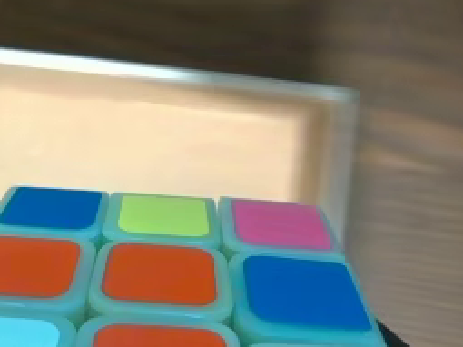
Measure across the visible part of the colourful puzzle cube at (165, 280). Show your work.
Real span ≈ 1.8 cm
Opposite edges: (92, 276), (230, 285)
Span in the image = √((230 − 92)² + (285 − 276)²) = 138 px
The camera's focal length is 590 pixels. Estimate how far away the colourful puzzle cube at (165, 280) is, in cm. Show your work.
Depth = focal length × real span / span in the image = 590 × 1.8 / 138 = 7.7 cm
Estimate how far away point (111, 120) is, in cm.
29.3
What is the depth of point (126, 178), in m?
0.290
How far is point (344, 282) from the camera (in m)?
0.081
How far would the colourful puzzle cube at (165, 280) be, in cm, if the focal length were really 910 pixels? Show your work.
Depth = focal length × real span / span in the image = 910 × 1.8 / 138 = 11.9 cm
